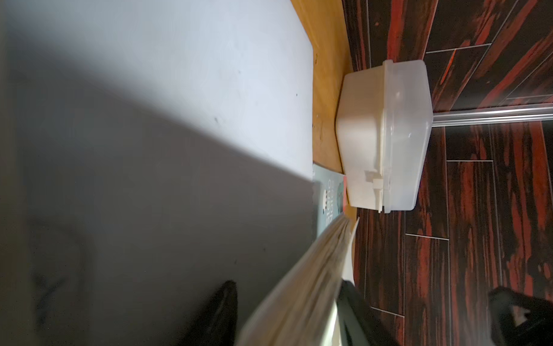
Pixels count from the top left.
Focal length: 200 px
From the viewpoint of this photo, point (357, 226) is 69.1 cm away.
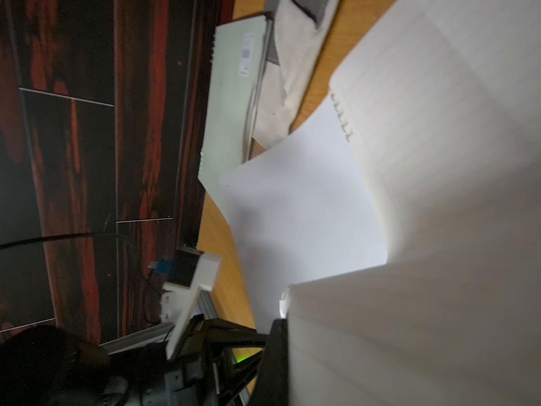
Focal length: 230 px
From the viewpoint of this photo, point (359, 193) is 17.3 cm away.
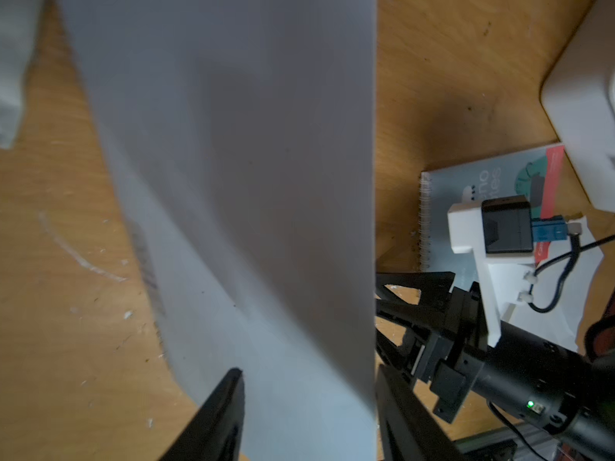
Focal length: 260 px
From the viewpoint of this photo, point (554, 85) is 29.0 cm away.
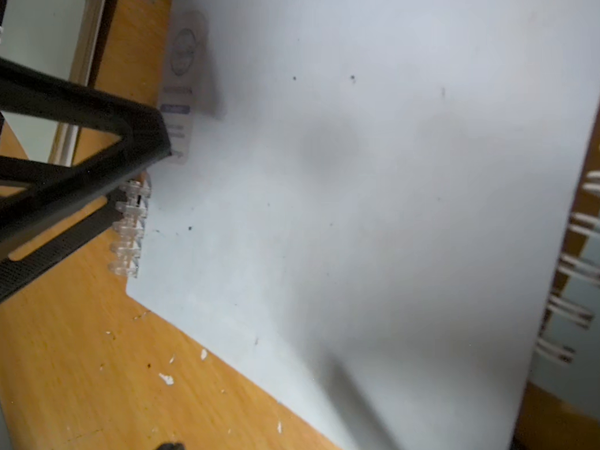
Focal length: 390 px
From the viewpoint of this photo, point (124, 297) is 20.7 cm away.
